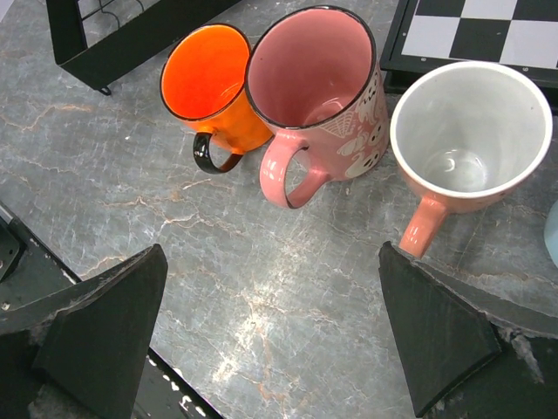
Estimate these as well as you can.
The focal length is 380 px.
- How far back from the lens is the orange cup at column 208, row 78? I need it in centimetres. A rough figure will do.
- 36cm
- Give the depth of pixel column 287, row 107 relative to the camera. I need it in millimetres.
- 303mm
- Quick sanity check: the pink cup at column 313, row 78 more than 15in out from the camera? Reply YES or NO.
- NO
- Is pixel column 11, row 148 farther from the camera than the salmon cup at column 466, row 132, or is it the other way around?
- pixel column 11, row 148
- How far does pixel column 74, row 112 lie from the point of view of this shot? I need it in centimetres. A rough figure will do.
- 48cm
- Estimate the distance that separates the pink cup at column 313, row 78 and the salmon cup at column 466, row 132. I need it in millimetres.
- 124mm
